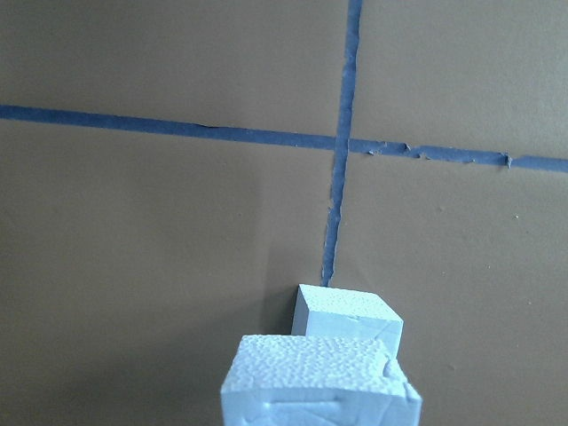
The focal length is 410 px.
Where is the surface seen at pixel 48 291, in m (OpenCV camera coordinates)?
(-0.146, 0.047, 0.255)

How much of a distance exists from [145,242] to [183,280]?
0.108ft

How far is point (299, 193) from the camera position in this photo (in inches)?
10.13

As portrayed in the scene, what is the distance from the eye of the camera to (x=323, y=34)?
0.818 feet

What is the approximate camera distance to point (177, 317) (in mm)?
261

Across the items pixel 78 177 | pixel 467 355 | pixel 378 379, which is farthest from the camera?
pixel 467 355

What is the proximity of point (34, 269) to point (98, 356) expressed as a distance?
0.067 meters

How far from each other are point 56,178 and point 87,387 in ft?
0.437

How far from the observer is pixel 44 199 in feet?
0.820

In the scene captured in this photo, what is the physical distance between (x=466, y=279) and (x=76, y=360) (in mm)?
255

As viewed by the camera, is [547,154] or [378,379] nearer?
[378,379]

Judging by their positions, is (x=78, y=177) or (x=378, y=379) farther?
(x=78, y=177)

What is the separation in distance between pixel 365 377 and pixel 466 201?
0.165 meters

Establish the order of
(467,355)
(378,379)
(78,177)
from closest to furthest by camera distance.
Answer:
1. (378,379)
2. (78,177)
3. (467,355)

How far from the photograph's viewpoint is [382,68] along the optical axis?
0.253 metres

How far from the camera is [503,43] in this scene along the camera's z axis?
25.5cm

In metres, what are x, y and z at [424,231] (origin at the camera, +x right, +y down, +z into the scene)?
(0.090, 0.010, 0.264)

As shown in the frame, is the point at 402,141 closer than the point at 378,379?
No

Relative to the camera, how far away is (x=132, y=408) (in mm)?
266

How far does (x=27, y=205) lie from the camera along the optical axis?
0.819 feet

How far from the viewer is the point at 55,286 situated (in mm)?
255

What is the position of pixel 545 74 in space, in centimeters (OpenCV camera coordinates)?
(16.4, -8.9, 25.9)

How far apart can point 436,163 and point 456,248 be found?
57 millimetres
